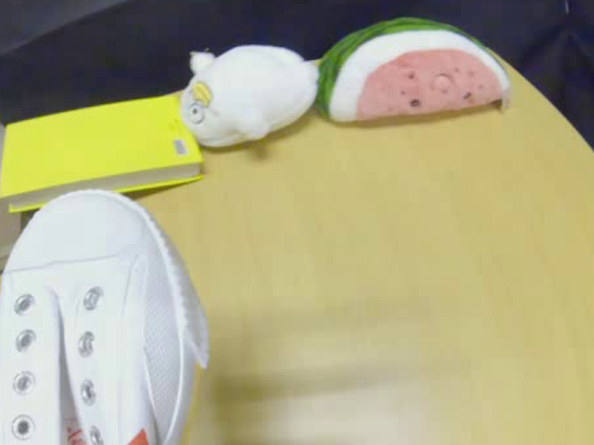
Question: Distance from the counter at (440, 281) to the spot at (229, 420)?
Answer: around 272 millimeters

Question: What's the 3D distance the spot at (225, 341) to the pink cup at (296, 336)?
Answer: not in view

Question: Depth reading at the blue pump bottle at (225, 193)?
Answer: can't see any blue pump bottle

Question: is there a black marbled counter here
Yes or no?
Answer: no

Question: The spot at (225, 29) is how far from the camera?
Answer: around 627 millimeters

